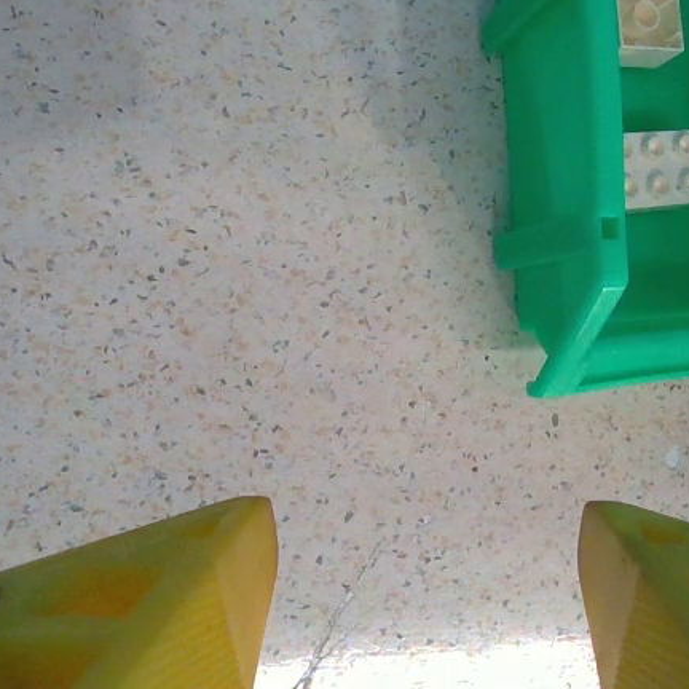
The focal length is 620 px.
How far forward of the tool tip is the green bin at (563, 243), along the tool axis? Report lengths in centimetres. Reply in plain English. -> In the gripper's forward direction, the gap from the tips to the green bin at (563, 243) measures 12.4 centimetres.
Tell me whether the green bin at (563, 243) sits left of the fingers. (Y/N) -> N
